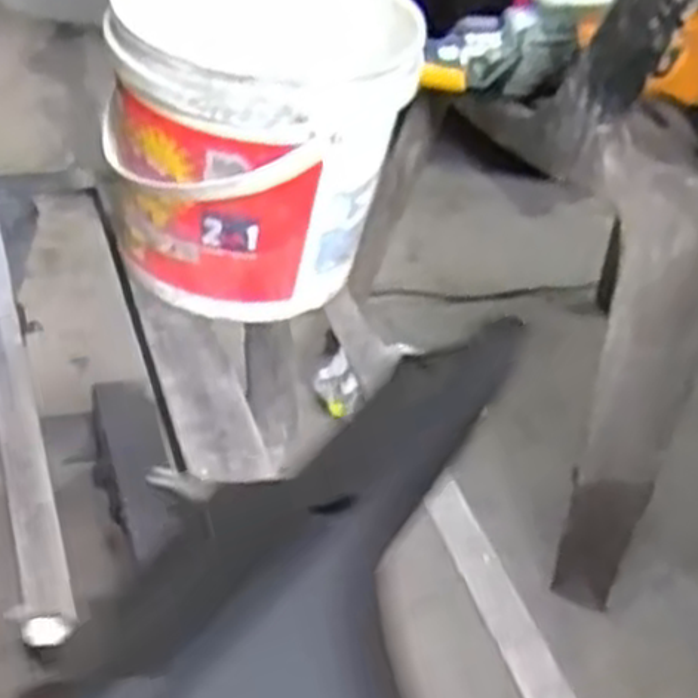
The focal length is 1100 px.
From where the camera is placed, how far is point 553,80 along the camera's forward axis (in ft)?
3.179

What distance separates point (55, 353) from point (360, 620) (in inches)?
44.79

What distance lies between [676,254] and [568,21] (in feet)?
0.690

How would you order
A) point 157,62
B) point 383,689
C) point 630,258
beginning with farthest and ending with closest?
point 630,258 > point 157,62 > point 383,689

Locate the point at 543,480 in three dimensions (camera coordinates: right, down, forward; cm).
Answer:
(19.6, 13.7, 115.9)

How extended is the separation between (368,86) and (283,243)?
11.1 cm

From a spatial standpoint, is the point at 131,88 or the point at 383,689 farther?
the point at 131,88

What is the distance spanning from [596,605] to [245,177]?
0.601 meters

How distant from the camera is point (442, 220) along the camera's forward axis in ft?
5.616

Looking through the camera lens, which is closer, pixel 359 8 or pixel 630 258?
pixel 359 8

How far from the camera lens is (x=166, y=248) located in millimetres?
722

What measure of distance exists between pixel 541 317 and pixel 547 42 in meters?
0.528

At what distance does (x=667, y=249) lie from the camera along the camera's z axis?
3.158 ft

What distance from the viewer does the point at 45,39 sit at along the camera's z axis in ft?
5.975

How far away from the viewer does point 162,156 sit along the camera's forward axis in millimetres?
675

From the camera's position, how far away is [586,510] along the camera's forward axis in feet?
3.414

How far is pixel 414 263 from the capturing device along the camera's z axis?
1476mm

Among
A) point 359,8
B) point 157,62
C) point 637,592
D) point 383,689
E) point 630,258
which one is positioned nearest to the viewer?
point 383,689

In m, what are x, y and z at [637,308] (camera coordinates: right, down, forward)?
(0.237, -0.031, 0.965)

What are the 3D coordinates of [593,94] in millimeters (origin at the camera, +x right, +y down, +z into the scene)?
(182, -192, 888)

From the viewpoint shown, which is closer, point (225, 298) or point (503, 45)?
point (225, 298)

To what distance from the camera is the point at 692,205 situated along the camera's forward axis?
964mm

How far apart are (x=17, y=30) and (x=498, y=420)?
1.149m
